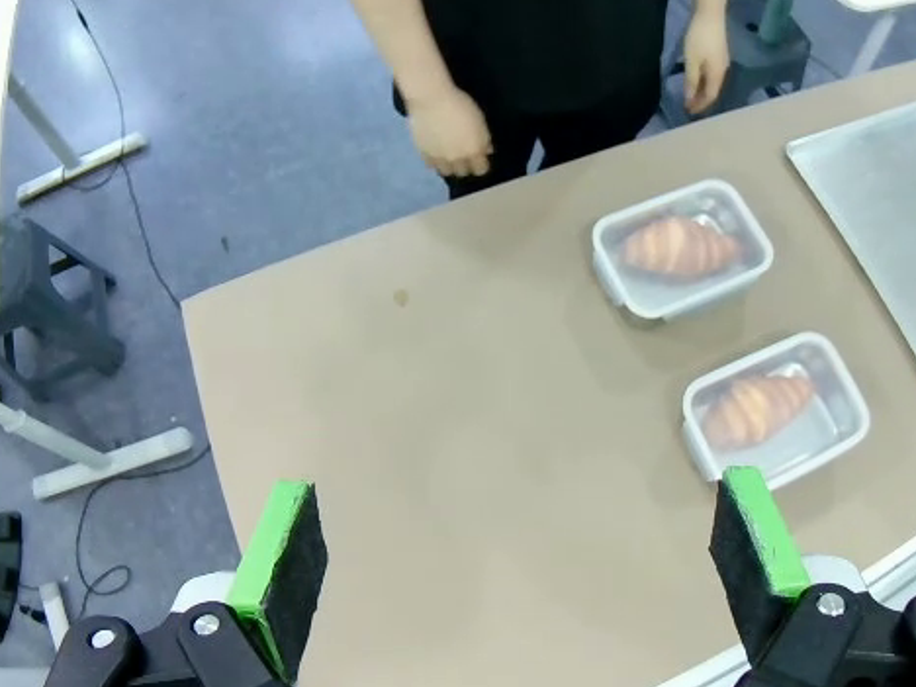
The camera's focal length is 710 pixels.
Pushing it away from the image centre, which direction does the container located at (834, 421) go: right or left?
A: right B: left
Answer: A
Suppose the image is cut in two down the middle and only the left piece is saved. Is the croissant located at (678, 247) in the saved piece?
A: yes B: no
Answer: B
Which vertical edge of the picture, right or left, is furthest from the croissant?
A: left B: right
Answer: A
